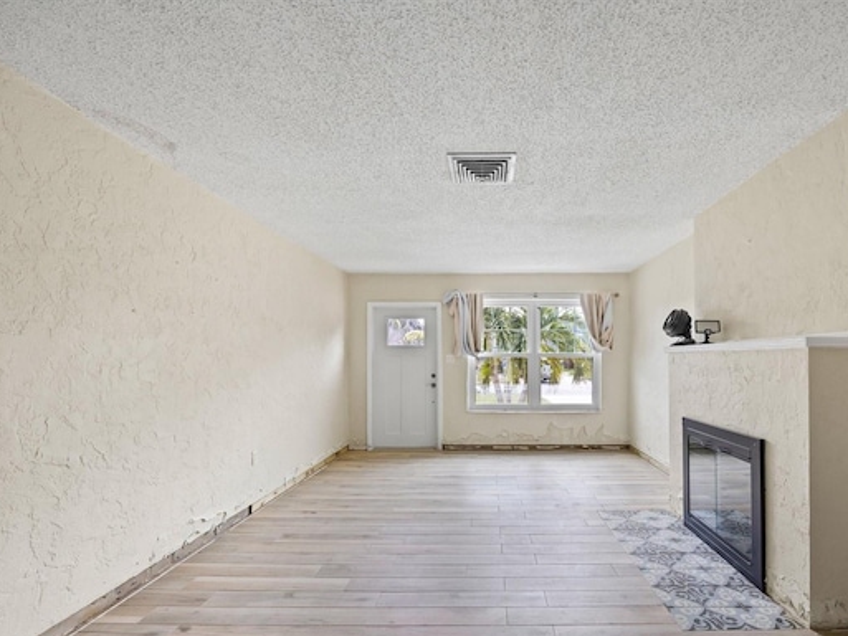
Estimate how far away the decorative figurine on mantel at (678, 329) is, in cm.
338.4
